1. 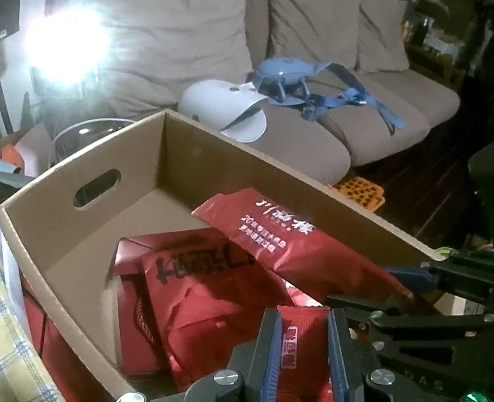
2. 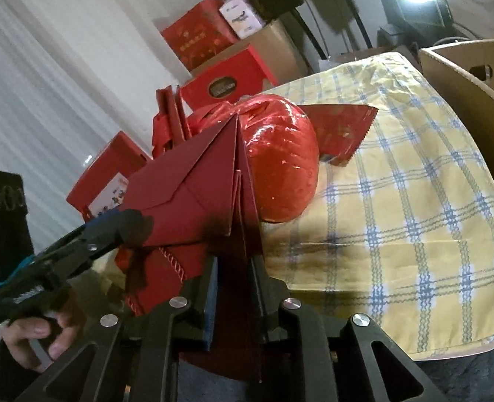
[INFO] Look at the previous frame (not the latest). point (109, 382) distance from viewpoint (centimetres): 14
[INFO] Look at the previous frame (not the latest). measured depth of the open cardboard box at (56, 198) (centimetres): 29
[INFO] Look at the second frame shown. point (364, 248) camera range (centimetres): 13
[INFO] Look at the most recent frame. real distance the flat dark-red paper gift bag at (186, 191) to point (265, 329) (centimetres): 9
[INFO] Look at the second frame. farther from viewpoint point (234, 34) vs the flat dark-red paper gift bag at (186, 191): point (234, 34)
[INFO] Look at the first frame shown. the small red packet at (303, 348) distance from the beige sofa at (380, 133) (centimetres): 92
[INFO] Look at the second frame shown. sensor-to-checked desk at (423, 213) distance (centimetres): 12
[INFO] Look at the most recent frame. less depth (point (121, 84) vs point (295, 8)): point (121, 84)
